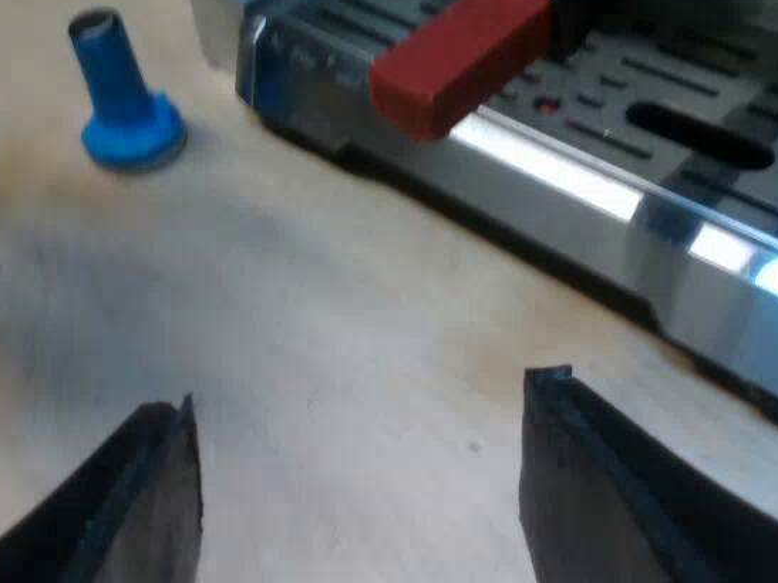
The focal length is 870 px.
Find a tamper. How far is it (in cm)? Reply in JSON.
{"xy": [120, 93], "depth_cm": 41.1}
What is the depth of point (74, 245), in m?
0.40
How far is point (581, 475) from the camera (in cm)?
9.4
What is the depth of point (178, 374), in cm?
34.3
